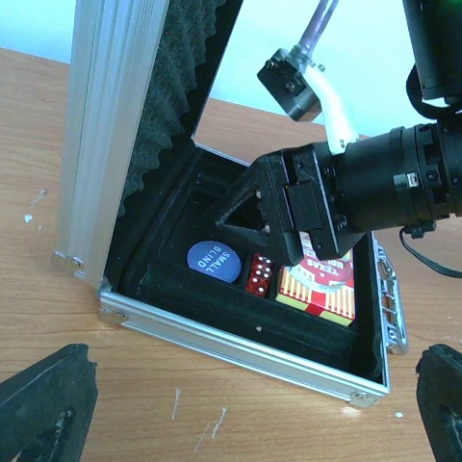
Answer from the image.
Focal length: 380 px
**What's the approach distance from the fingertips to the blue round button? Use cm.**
20.8 cm.

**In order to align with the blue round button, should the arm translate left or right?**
Left.

